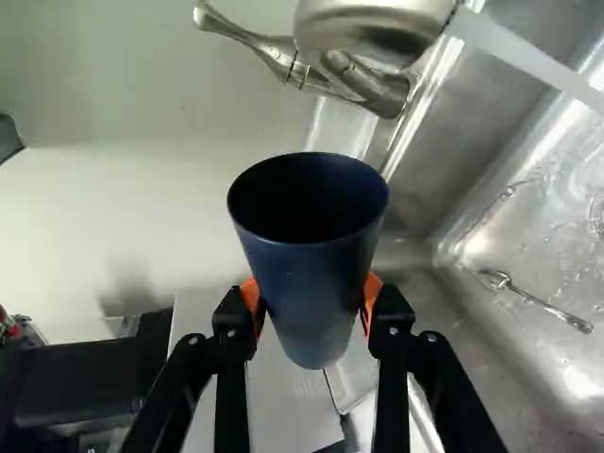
The z-distance from the camera to the spoon seen at (537, 300) is 13.5 in.
From the lens, the spot at (406, 93) is about 11.7 in away.
The depth of the spot at (147, 271) is 21.0 in.
Comparing how far the spot at (173, 252) and the spot at (134, 93) are from the camera, the farther is the spot at (173, 252).
The spot at (156, 392) sits 3.7 in from the camera.
As the crow flies, the spot at (147, 271) to the spoon seen at (537, 300) is 30.2 in.
Measured from the camera, the spot at (327, 43) is 5.4 in away.
From where the picture was taken, the spot at (398, 18) is about 3.9 in away.
